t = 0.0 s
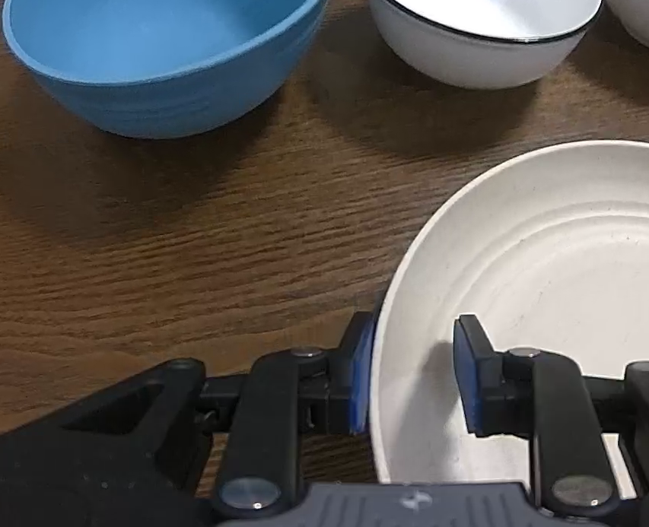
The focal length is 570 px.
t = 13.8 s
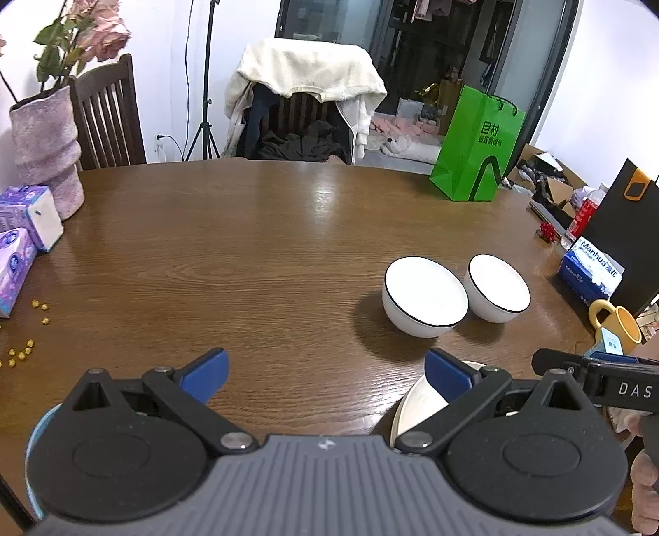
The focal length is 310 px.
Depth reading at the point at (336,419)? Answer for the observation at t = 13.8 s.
298 millimeters.
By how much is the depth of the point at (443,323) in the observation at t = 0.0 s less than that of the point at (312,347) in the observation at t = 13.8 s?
187 millimeters.
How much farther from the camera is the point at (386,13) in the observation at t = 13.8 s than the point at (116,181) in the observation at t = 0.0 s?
1152 millimeters.
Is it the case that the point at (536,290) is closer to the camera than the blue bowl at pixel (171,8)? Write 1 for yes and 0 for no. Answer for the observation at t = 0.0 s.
1
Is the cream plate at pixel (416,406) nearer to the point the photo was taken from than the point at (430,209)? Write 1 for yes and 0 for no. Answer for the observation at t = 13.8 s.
1
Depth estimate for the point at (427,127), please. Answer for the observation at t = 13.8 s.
3438 millimeters.
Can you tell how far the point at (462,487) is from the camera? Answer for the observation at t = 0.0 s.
63 millimeters.
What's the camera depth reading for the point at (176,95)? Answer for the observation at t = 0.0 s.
190 millimeters.
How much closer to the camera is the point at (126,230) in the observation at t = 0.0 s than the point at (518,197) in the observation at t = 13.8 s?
606 millimeters.
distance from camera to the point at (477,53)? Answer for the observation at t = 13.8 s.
2797 millimeters.
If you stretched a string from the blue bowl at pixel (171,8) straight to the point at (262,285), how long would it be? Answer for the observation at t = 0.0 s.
162 millimeters.
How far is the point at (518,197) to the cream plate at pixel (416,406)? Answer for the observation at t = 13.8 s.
860 millimeters.
